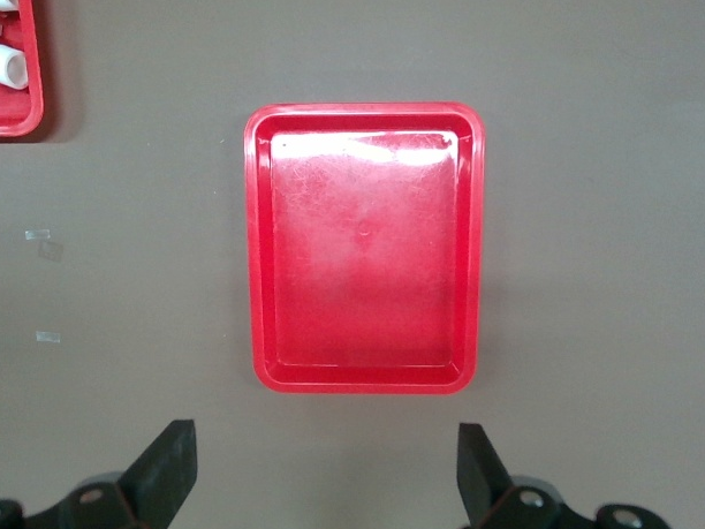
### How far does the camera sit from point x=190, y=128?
52.6 cm

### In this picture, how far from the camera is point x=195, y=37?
51.1 cm

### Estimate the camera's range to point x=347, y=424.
56.7 cm

